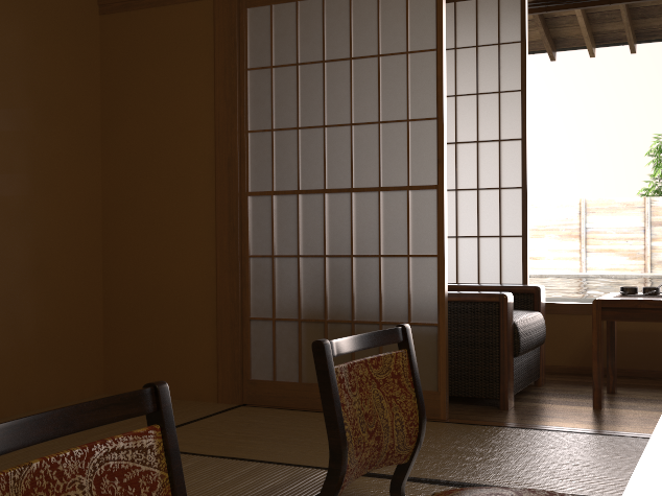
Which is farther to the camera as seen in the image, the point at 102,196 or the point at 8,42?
the point at 102,196

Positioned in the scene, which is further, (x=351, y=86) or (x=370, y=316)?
(x=370, y=316)

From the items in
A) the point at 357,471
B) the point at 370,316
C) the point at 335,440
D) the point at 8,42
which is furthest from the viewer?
the point at 370,316

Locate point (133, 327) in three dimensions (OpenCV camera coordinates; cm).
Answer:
(-100, 40, 462)

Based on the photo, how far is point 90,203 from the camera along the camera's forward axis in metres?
4.61

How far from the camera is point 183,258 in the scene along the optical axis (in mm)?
4493

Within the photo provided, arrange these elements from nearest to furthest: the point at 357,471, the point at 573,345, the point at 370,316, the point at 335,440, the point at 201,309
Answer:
the point at 335,440 → the point at 357,471 → the point at 201,309 → the point at 573,345 → the point at 370,316

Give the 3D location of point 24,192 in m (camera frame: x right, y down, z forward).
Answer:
(-1.40, -0.25, 4.17)

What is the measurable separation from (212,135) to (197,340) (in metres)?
1.00

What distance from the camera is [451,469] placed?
3130mm

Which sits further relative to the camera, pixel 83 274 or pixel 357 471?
pixel 83 274

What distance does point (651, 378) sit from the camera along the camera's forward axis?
519 centimetres

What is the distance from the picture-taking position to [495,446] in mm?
3483

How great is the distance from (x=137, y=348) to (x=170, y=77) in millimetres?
1355

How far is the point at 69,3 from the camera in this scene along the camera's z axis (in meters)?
4.47

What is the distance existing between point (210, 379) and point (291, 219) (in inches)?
144

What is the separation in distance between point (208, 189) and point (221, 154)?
186 mm

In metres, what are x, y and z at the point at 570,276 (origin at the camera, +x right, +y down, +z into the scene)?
(2.74, 0.32, 10.75)

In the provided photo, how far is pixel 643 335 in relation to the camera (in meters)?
5.25

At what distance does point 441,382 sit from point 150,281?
154cm

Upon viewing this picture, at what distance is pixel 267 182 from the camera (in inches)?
325

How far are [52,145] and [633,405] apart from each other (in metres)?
2.98

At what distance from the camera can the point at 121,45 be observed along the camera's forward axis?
15.2 feet
